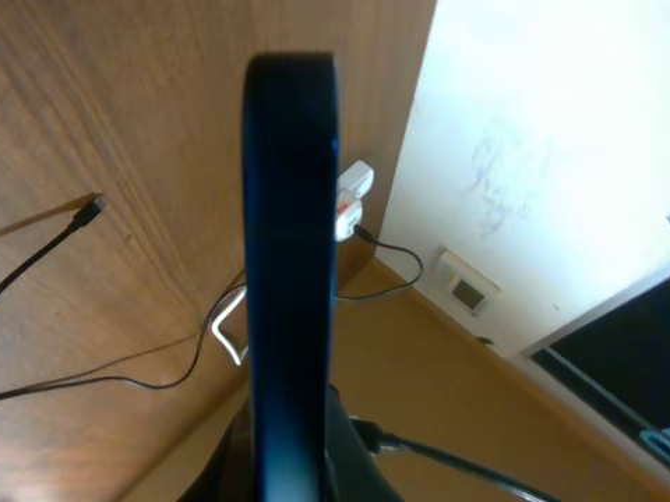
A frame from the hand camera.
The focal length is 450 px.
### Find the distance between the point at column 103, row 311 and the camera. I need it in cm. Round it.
It's roughly 41 centimetres from the lens.

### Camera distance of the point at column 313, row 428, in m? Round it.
Its depth is about 0.06 metres.

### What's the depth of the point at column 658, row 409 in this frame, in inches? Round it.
About 30 inches from the camera.

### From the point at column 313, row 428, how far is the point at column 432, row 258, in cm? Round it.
roughly 88 centimetres

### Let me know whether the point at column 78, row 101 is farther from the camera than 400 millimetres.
nope

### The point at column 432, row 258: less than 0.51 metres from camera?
nope

